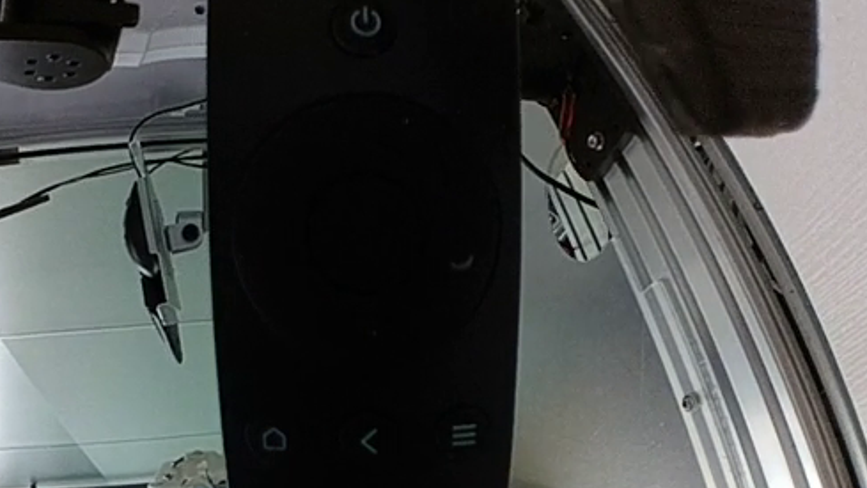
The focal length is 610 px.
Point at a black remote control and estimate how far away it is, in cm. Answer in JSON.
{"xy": [364, 73], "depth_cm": 6.7}
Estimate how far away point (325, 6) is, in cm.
6.5
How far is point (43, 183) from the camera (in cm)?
75.9
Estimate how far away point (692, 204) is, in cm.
34.5
